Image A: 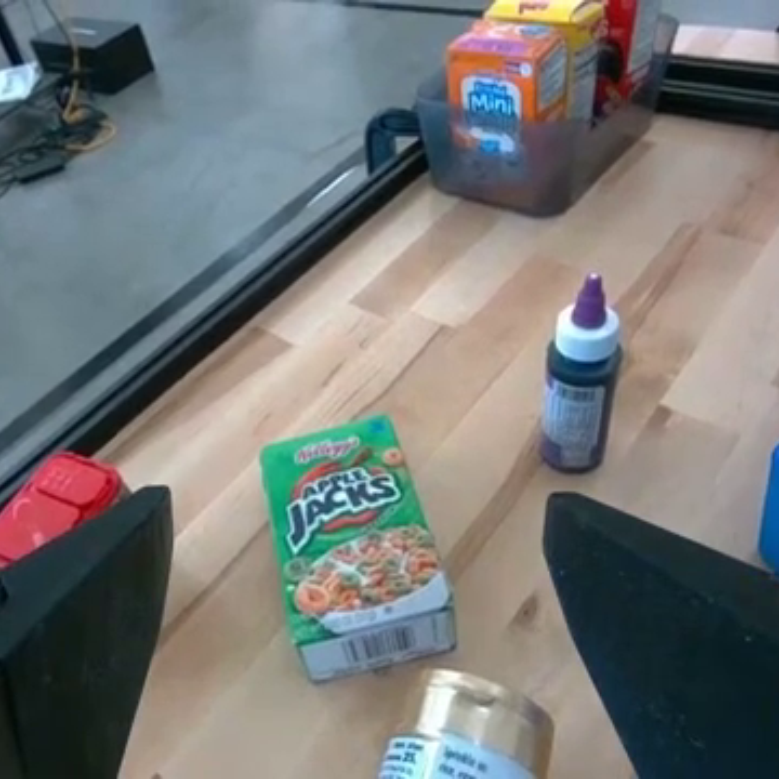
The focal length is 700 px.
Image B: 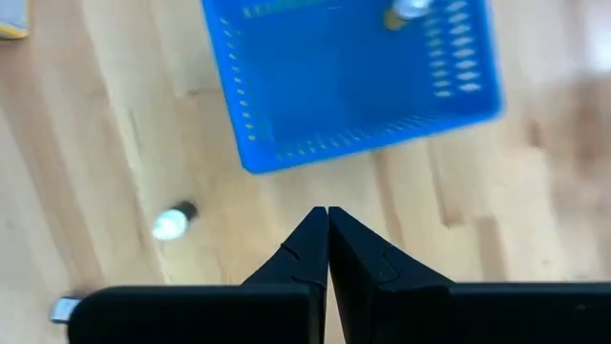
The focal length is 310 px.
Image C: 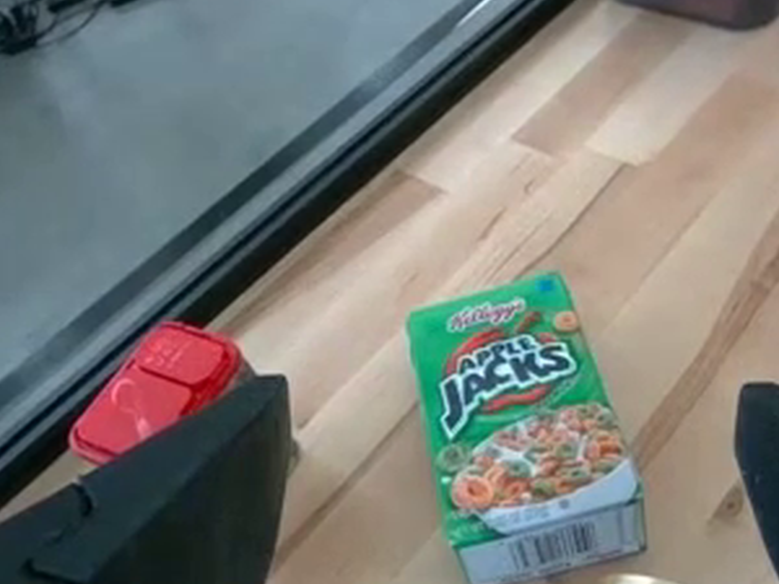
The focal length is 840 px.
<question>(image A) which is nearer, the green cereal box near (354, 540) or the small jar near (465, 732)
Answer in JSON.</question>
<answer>{"estimate": "small jar"}</answer>
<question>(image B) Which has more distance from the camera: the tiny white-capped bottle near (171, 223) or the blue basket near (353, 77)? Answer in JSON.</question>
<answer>{"estimate": "blue basket"}</answer>
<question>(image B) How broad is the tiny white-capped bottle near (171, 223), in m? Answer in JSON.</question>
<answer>{"estimate_m": 0.019}</answer>
